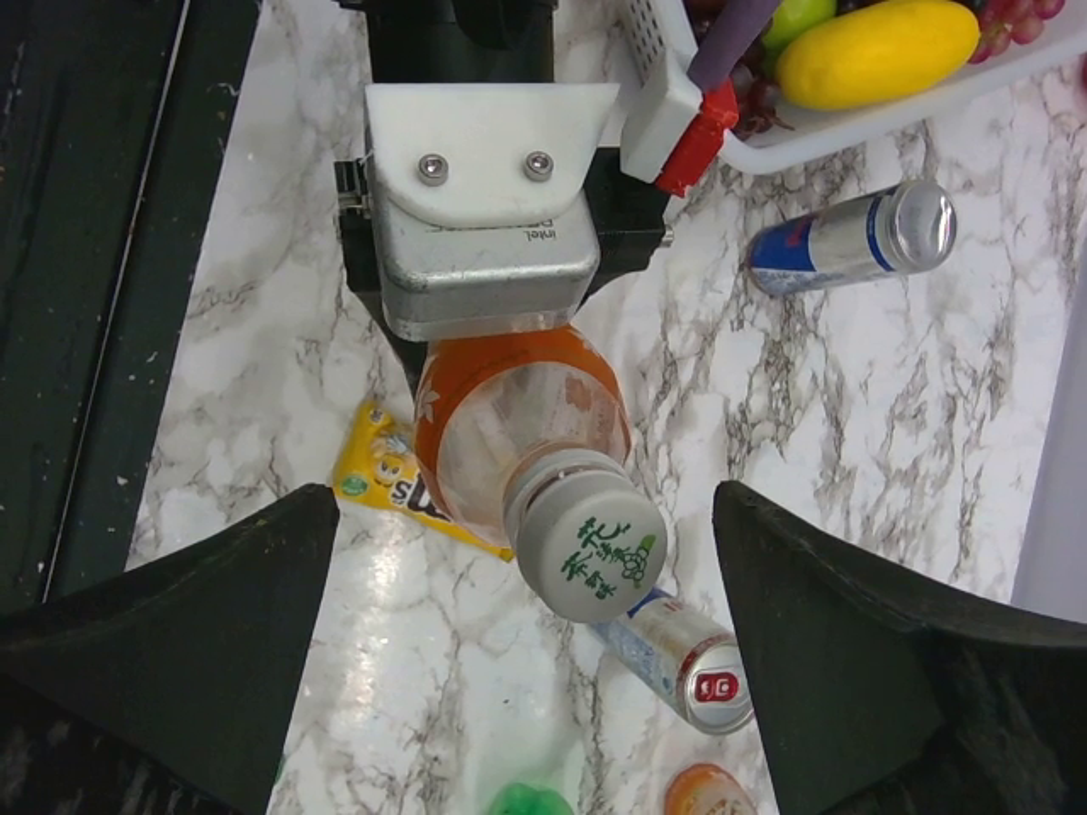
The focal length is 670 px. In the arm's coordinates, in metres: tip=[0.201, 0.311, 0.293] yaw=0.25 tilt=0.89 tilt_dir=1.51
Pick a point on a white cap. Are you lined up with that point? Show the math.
White cap: at (586, 533)
Spot straight below the gripper: (520, 499)
Offset right in the picture ≈ 0.005 m
Offset up in the picture ≈ -0.003 m
Picture right, in the arm's axes = (cos(yaw), sin(yaw)) = (cos(0.25), sin(0.25)) = (0.969, 0.247)
Picture up, in the arm's axes = (-sin(yaw), cos(yaw)) = (-0.247, 0.969)
Move = offset right × picture right + offset up × picture up = 0.005 × (0.969, 0.247) + (-0.003) × (-0.247, 0.969) = (0.006, -0.002) m
New position = tip + move = (0.201, 0.311) + (0.006, -0.002) = (0.207, 0.309) m
Distance to move = √(0.006² + (-0.002)²) = 0.006 m
Lined up (within 0.02 m)? 0.006 < 0.02, so yes
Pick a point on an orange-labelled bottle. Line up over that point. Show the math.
Orange-labelled bottle: at (522, 432)
Spot straight below the gripper: (520, 499)
Offset right in the picture ≈ 0.003 m
Offset up in the picture ≈ 0.015 m
Picture right, in the arm's axes = (cos(yaw), sin(yaw)) = (cos(0.25), sin(0.25)) = (0.969, 0.247)
Picture up, in the arm's axes = (-sin(yaw), cos(yaw)) = (-0.247, 0.969)
Move = offset right × picture right + offset up × picture up = 0.003 × (0.969, 0.247) + 0.015 × (-0.247, 0.969) = (-0.001, 0.015) m
New position = tip + move = (0.201, 0.311) + (-0.001, 0.015) = (0.200, 0.326) m
Distance to move = √((-0.001)² + 0.015²) = 0.015 m
Lined up to begin with (within 0.02 m)? 0.015 < 0.02, so yes
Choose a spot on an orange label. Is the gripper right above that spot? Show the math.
Orange label: at (462, 364)
Spot straight below the gripper: (520, 499)
Offset right in the picture ≈ -0.007 m
Offset up in the picture ≈ 0.031 m
Picture right, in the arm's axes = (cos(yaw), sin(yaw)) = (cos(0.25), sin(0.25)) = (0.969, 0.247)
Picture up, in the arm's axes = (-sin(yaw), cos(yaw)) = (-0.247, 0.969)
Move = offset right × picture right + offset up × picture up = -0.007 × (0.969, 0.247) + 0.031 × (-0.247, 0.969) = (-0.014, 0.028) m
New position = tip + move = (0.201, 0.311) + (-0.014, 0.028) = (0.187, 0.339) m
Distance to move = √((-0.014)² + 0.028²) = 0.031 m
Lined up (within 0.02 m)? 0.031 ≥ 0.02, so no
